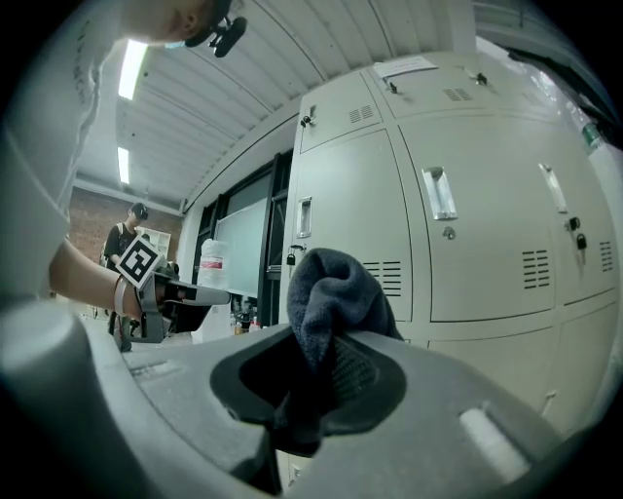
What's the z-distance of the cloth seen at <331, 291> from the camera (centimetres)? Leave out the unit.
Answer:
9.0
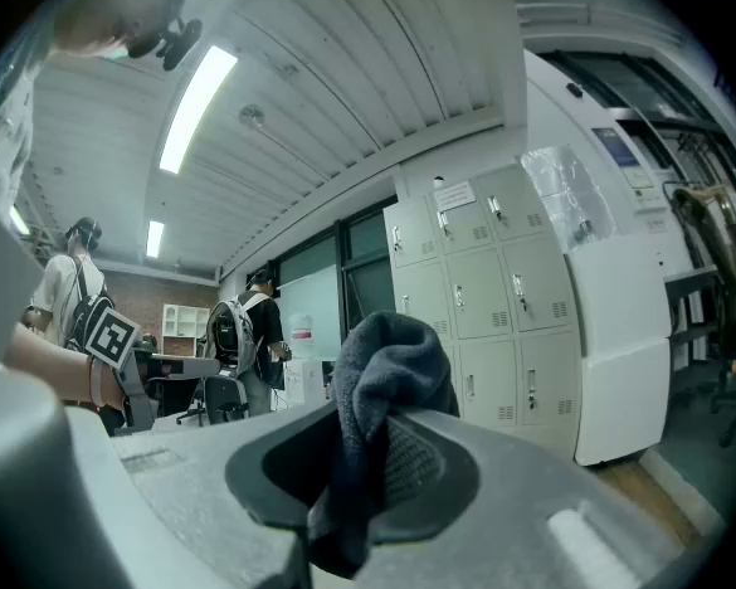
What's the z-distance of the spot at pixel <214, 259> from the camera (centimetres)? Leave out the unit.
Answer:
335.4
